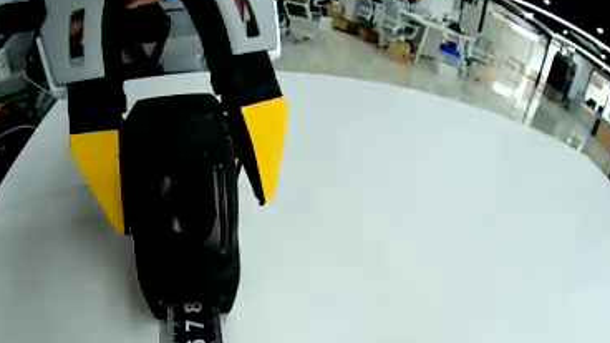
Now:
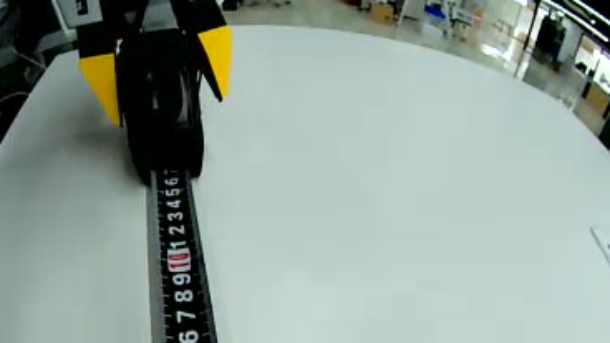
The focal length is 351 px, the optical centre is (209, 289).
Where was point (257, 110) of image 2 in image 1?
[297, 204]
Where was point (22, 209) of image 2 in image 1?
[1, 333]
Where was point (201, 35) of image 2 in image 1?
[245, 110]
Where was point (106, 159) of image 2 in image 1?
[107, 271]
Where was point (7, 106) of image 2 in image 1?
[12, 140]
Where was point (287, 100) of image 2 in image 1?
[332, 188]
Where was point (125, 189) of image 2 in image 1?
[129, 325]
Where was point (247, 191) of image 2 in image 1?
[287, 341]
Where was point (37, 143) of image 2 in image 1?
[24, 228]
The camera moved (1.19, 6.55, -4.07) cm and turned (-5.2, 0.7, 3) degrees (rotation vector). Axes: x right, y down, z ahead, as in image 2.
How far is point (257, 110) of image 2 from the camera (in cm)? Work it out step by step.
Same point in image 1: (297, 204)
Lens distortion: too large to triangulate
Depth ≈ 25.1 cm
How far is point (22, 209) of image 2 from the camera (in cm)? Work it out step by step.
Same point in image 1: (1, 333)
Lens distortion: too large to triangulate
Depth ≈ 19.9 cm
